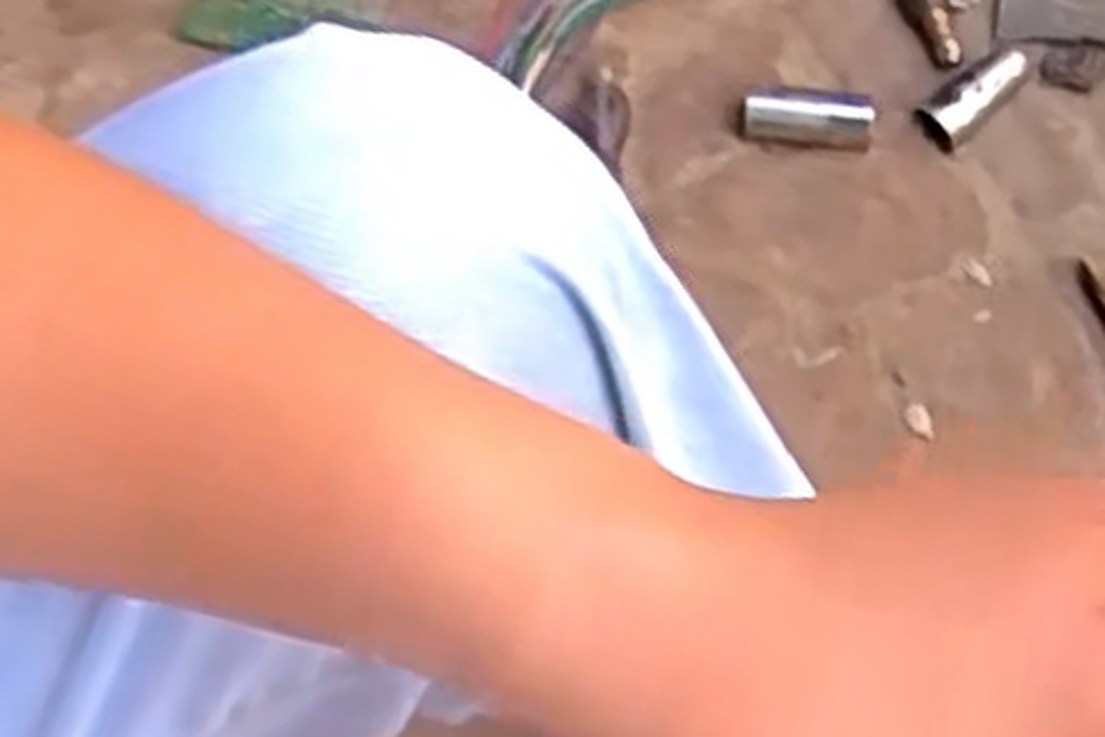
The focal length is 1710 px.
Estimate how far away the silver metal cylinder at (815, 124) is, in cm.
100.3
